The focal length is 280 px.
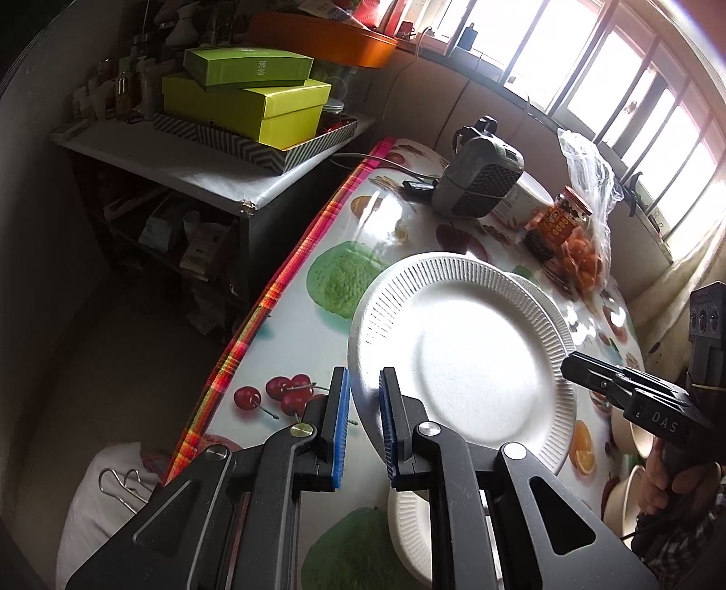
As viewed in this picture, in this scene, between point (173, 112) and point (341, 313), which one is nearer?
point (341, 313)

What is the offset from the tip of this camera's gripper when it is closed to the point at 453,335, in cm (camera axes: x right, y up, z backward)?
(5.8, 1.6, -3.8)

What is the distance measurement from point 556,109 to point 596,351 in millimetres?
551

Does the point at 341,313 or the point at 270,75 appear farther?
the point at 270,75

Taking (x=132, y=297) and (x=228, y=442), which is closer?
(x=228, y=442)

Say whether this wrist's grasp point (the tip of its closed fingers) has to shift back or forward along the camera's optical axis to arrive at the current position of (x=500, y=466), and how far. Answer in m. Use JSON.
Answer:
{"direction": "back", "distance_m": 0.068}

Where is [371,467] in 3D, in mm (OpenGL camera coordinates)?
(8, -113, -171)

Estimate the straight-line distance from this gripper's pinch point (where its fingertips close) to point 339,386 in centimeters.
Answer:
2.8

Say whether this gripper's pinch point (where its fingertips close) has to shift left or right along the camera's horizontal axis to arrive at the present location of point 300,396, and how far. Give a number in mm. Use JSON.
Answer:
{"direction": "left", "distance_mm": 42}

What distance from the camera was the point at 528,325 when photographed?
18.9cm

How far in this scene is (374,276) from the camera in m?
0.27

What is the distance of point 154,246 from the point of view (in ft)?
1.58

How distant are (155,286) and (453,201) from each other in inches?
36.41

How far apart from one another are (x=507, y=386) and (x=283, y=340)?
0.16 m

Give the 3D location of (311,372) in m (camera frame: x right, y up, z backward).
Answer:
(-0.036, -0.050, -0.198)

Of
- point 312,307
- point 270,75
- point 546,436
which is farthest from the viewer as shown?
point 270,75

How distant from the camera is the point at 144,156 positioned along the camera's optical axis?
287 mm

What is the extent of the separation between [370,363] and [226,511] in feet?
0.31

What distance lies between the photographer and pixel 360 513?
0.15 meters

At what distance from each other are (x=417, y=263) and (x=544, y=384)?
0.426 feet

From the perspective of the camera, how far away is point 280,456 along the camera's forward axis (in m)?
0.07

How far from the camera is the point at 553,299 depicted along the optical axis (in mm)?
363

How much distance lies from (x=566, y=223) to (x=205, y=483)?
511 mm

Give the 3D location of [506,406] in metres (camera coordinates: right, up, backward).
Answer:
(0.092, -0.065, -0.151)

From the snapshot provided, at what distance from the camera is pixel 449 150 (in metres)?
0.59

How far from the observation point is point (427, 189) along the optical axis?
0.38 meters

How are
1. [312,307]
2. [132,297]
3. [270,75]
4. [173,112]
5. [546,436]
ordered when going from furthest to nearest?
[132,297]
[173,112]
[270,75]
[312,307]
[546,436]
